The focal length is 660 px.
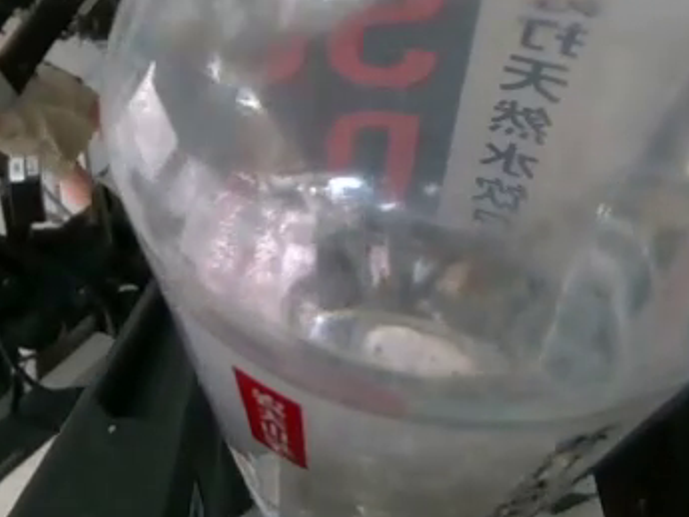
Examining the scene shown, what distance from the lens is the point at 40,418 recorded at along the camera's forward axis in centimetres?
57.0

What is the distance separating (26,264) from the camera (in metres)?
0.503

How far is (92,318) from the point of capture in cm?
53.8

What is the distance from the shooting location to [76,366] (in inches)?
21.75

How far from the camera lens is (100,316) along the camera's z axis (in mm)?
538

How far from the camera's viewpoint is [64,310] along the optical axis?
525 mm
